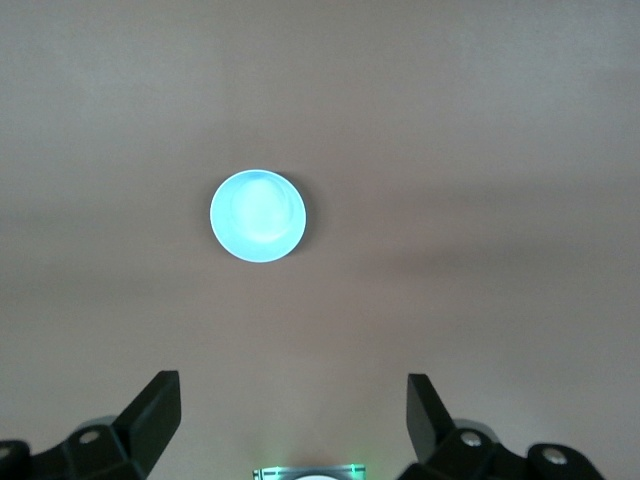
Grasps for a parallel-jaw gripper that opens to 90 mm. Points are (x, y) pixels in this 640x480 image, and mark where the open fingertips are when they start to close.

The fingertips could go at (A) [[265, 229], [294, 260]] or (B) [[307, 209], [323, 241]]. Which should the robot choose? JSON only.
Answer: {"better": "A", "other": "finger_hits_object"}

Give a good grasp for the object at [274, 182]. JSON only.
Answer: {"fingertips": [[276, 225], [293, 255]]}

